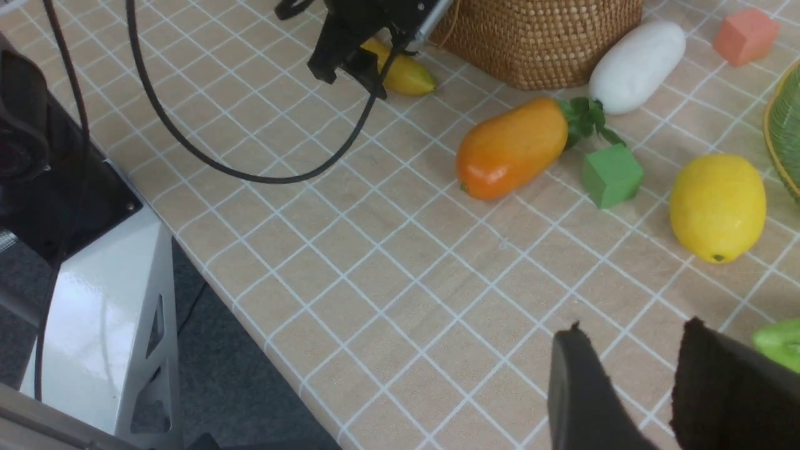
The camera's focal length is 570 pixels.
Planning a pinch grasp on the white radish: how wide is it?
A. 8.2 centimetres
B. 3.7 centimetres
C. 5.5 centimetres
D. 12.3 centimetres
C
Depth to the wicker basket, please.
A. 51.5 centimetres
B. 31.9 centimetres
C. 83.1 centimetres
A
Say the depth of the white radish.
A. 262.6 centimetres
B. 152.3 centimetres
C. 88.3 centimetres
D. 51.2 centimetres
D
